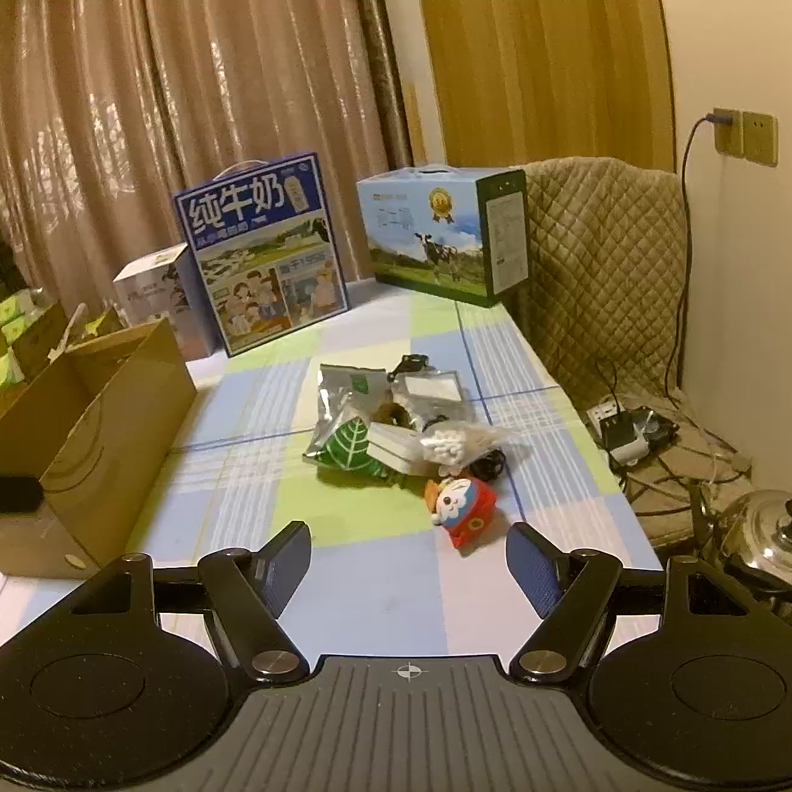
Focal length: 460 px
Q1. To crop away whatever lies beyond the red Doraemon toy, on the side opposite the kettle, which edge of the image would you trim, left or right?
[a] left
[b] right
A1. [a]

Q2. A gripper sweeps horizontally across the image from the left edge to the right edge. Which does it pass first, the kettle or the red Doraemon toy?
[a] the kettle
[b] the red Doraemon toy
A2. [b]

